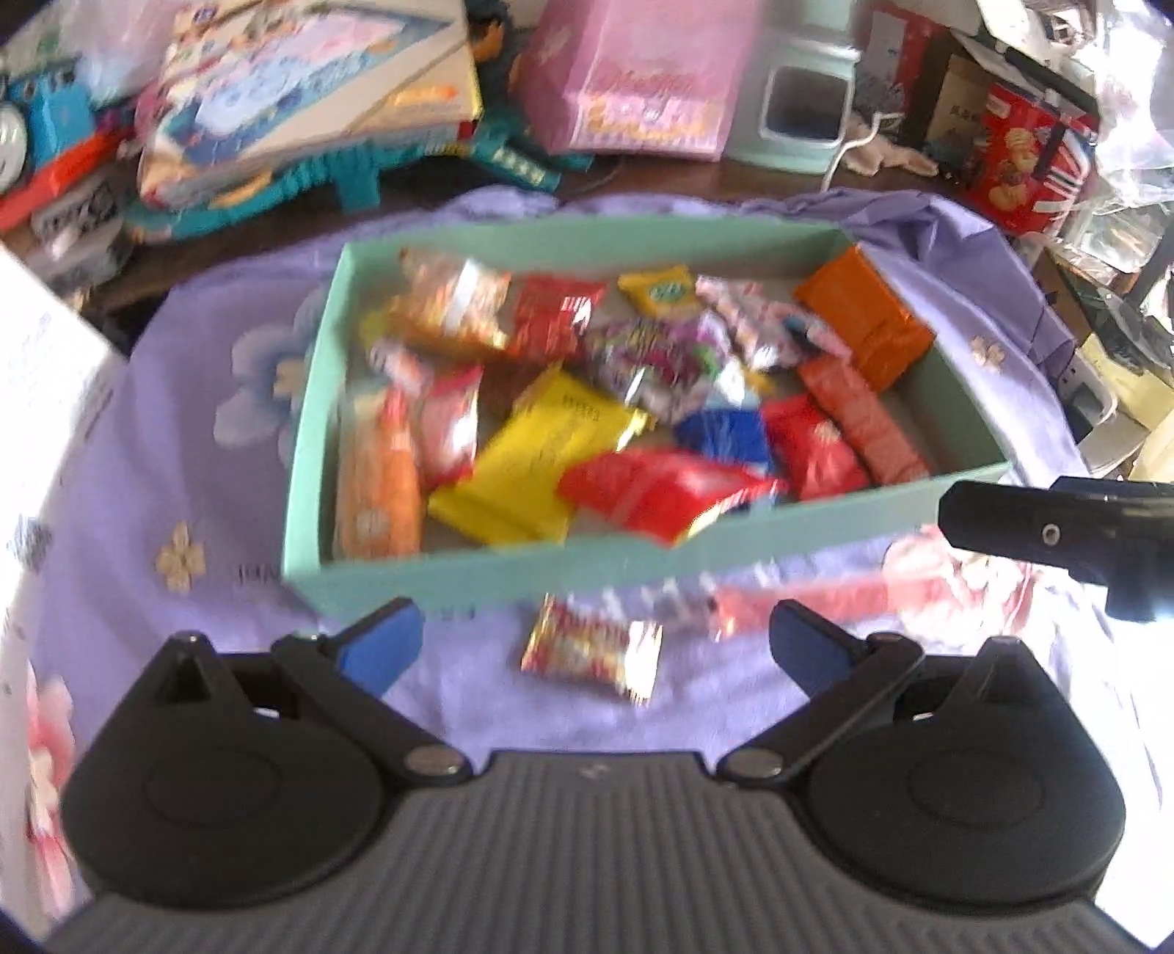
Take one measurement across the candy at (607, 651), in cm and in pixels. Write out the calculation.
Physical size: about 5.9 cm
Edge pixels: (532, 631), (656, 665)
Size in pixels = sqrt((656 - 532)^2 + (665 - 631)^2) = 129 px
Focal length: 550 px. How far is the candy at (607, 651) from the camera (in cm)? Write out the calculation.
Distance from the camera = focal length * physical size / size in pixels = 550 * 5.9 / 129 = 25.2 cm
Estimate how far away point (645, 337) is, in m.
0.314
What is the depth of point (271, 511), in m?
0.266
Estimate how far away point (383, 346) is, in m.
0.312
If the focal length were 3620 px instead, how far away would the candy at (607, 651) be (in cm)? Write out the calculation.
Distance from the camera = focal length * physical size / size in pixels = 3620 * 5.9 / 129 = 165.6 cm
